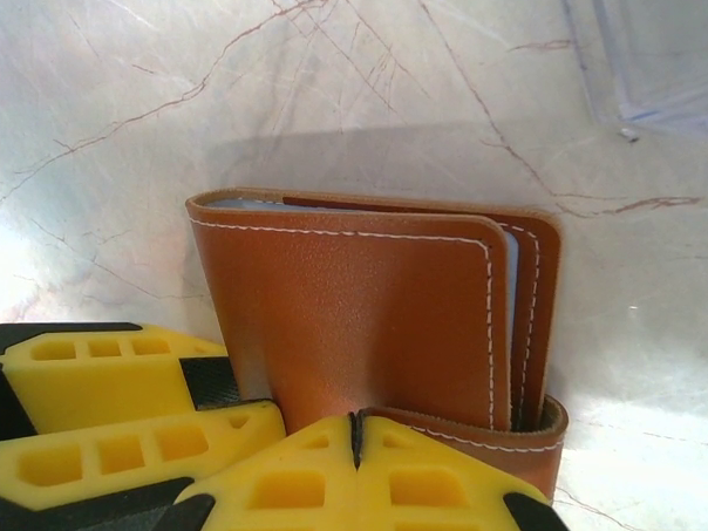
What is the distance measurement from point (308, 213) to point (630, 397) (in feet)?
0.236

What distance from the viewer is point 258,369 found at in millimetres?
116

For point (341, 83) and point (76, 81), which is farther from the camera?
point (76, 81)

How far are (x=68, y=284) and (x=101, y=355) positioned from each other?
0.060 m

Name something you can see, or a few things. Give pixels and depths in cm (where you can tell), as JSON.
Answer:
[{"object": "card holder", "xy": [355, 304], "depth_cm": 9.0}, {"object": "clear plastic tray", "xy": [660, 58]}, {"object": "credit card", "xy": [510, 281], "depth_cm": 7.8}]

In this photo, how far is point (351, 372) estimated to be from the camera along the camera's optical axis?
0.099 metres

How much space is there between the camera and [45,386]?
4.39 inches

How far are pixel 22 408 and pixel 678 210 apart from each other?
0.472 ft

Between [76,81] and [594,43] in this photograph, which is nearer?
[594,43]

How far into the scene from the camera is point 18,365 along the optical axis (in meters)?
0.109

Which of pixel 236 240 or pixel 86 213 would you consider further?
pixel 86 213

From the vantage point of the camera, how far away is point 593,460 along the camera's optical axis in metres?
0.100

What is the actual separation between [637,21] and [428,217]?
0.040 m

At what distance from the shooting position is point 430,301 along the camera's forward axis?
0.270 ft

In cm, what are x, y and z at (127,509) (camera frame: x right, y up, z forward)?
(-3.9, -4.2, 7.8)

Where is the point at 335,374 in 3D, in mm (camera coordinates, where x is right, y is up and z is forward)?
(-4, -24, 101)

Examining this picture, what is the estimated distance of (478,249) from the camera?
0.074 meters

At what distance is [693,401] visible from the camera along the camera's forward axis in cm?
8.4
